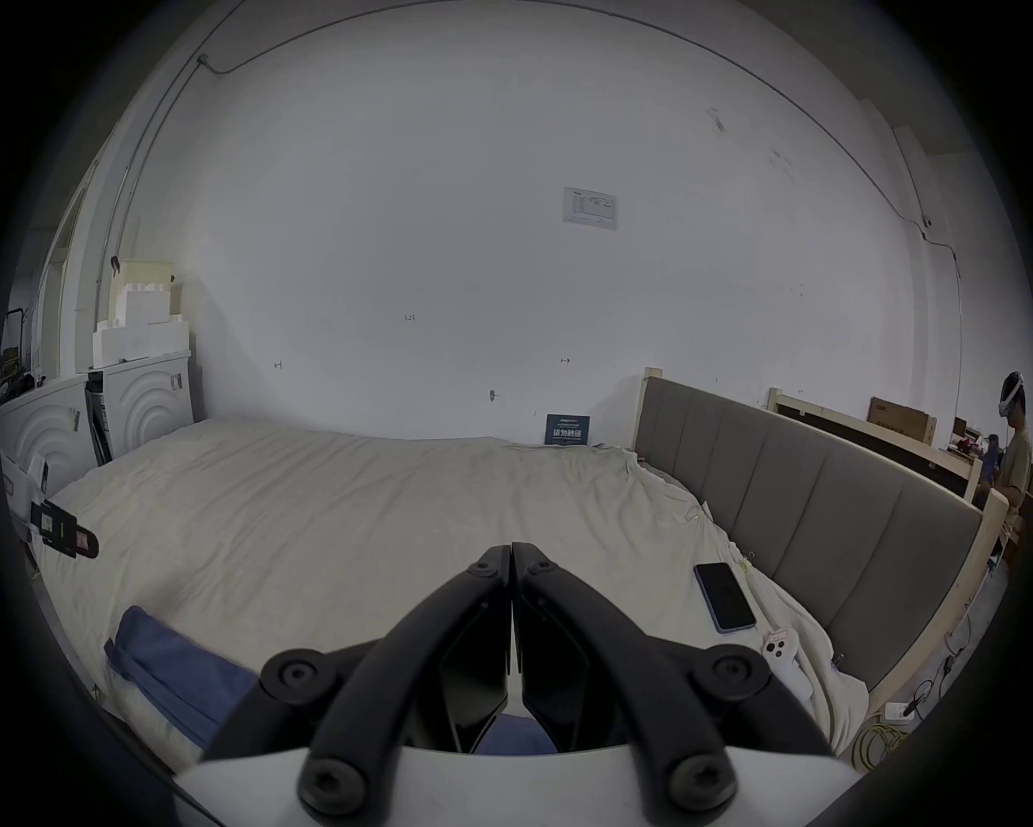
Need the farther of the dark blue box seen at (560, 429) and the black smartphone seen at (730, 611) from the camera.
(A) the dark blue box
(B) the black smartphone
A
